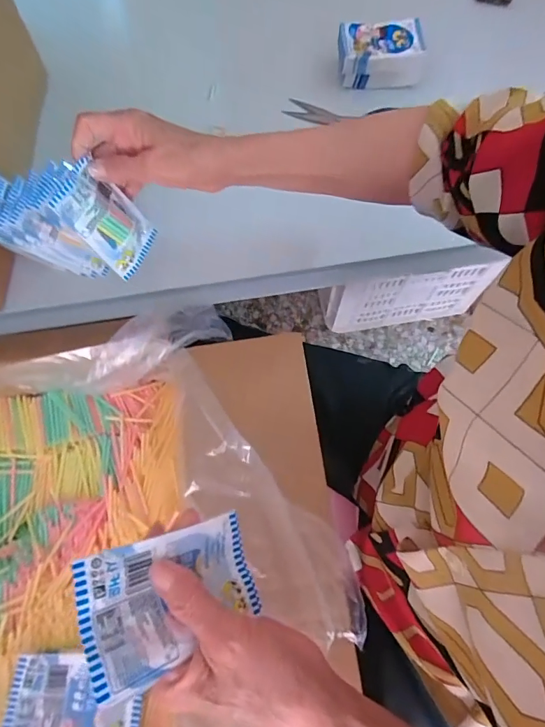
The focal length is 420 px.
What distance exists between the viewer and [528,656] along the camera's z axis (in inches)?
8.03

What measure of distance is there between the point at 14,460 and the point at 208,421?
246mm

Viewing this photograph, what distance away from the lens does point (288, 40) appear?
1.143 m

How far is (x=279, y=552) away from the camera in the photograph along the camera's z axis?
0.355 m

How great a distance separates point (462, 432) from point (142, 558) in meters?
0.198

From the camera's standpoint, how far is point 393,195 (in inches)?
15.59

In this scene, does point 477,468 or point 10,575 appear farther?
point 10,575

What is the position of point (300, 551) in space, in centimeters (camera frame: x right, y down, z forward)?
(2.3, 15.9, 35.4)

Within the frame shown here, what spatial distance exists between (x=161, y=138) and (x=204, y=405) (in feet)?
0.739

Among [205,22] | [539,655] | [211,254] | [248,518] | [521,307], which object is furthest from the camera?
[205,22]

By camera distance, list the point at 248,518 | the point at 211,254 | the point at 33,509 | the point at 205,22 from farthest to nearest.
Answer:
1. the point at 205,22
2. the point at 211,254
3. the point at 33,509
4. the point at 248,518

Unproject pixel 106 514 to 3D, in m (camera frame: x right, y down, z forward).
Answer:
(-0.173, 0.157, 0.435)

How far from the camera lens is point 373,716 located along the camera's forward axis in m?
0.240

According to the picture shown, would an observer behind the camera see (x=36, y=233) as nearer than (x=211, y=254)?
Yes

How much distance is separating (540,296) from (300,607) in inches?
11.21

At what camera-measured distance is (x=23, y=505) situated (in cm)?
44.5

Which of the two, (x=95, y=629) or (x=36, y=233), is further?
(x=36, y=233)

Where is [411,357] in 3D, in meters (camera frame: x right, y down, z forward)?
(0.391, -0.017, 1.179)

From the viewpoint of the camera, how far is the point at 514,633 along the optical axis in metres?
0.211

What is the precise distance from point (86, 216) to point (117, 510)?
0.287 m

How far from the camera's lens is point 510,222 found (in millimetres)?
285

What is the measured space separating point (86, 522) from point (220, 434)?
0.611 ft

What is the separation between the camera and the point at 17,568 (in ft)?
1.335
